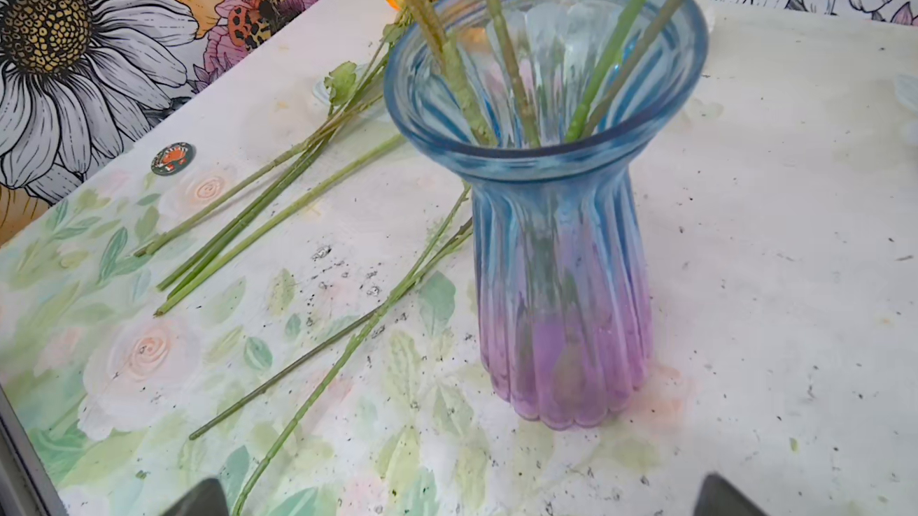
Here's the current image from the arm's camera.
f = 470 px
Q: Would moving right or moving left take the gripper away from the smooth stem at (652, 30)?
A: left
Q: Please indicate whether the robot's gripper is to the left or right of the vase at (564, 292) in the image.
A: left
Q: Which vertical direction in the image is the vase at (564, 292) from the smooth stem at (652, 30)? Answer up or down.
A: down
